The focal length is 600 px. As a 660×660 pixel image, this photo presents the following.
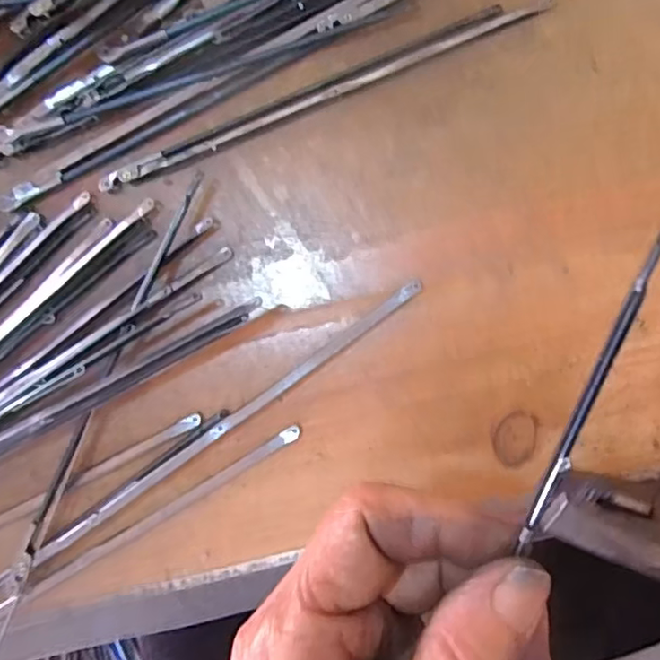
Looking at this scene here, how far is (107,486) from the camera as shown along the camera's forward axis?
257 mm

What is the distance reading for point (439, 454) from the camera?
22.9 centimetres

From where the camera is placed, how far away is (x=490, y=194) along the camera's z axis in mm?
223

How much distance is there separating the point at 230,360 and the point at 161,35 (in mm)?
129

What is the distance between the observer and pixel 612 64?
0.694 ft

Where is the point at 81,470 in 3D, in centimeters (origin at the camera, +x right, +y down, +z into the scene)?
(-9.3, 5.3, 25.7)

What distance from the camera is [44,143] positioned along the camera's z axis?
0.26m

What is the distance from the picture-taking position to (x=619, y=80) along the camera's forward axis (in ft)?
0.69

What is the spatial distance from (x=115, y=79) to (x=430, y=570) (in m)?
0.21

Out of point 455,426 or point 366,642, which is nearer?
point 366,642

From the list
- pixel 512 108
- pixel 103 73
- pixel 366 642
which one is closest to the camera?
pixel 366 642

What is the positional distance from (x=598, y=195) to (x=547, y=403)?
8.1 cm

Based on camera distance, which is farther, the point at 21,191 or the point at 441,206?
the point at 21,191

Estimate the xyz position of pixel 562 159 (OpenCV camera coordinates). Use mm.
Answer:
(89, -65, 215)

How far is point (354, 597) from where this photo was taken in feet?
0.51

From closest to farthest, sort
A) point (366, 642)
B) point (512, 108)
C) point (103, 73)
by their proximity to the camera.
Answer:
point (366, 642) → point (512, 108) → point (103, 73)

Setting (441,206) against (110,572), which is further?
(110,572)

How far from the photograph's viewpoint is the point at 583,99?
0.703 ft

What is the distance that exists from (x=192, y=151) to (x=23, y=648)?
20.2 centimetres

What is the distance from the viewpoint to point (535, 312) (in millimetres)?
220

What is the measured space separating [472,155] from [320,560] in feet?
0.50

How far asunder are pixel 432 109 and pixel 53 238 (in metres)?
0.16

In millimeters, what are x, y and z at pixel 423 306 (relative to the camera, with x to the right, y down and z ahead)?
(38, -10, 230)
